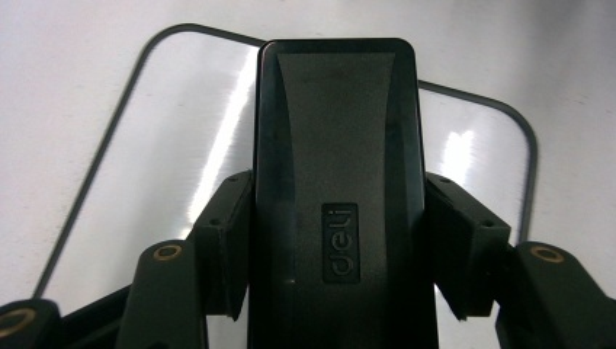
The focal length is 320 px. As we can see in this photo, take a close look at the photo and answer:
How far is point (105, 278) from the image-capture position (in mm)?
117

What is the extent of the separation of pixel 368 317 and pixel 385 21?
0.397ft

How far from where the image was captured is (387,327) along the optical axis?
2.90 inches

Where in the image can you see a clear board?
[182,146]

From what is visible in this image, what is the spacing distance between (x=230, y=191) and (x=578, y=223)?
0.418ft

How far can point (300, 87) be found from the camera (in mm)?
86

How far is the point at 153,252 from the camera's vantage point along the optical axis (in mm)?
64

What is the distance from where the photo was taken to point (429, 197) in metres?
0.080

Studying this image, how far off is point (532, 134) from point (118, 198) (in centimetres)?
16.4

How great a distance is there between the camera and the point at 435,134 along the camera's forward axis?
12.3 cm

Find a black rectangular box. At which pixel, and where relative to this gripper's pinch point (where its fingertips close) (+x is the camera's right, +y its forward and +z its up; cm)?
(334, 189), offset (-0.3, -3.3, 0.4)

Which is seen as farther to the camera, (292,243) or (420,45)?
(420,45)

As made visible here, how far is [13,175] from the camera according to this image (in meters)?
0.130

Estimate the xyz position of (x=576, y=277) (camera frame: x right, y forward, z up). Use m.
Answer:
(0.047, 0.055, -0.018)

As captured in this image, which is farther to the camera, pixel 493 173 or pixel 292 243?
pixel 493 173

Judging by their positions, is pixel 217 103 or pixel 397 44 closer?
pixel 397 44

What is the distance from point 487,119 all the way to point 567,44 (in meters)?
0.052

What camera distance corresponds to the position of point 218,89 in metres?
0.130

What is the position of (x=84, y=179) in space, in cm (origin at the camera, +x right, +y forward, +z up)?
(-9.2, 12.9, -0.2)
